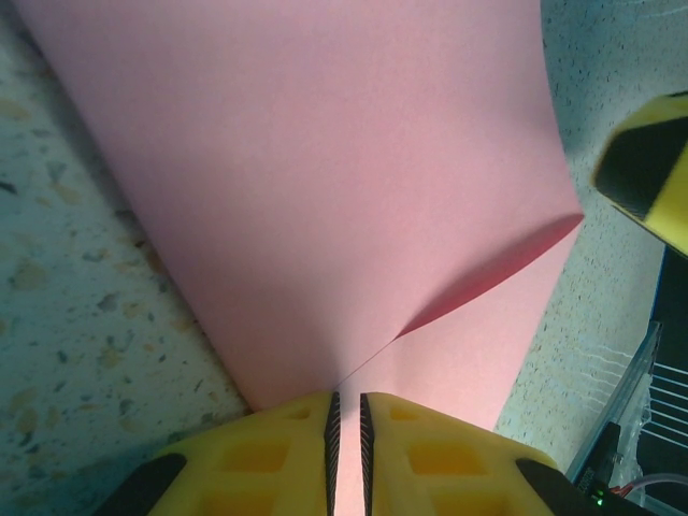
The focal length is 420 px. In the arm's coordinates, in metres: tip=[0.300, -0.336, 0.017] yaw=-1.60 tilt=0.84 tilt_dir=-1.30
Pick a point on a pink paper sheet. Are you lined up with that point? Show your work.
Pink paper sheet: pixel (340, 171)
Spot straight below the gripper: (333, 401)
Offset right in the image ≈ 0.001 m
Offset up in the image ≈ 0.052 m
Image right, in the arm's axes = (cos(yaw), sin(yaw)) = (cos(-1.60), sin(-1.60)) = (-0.029, -1.000)
Image up, in the arm's axes = (-sin(yaw), cos(yaw)) = (1.000, -0.029)
Move = offset right * image right + offset up * image up = 0.001 * (-0.029, -1.000) + 0.052 * (1.000, -0.029) = (0.052, -0.003) m
Goal = tip + move = (0.300, -0.336) + (0.052, -0.003) = (0.352, -0.339) m
Length of the move = sqrt(0.052^2 + (-0.003)^2) = 0.052 m
Lined up (within 0.02 m)? 0.052 >= 0.02, so no
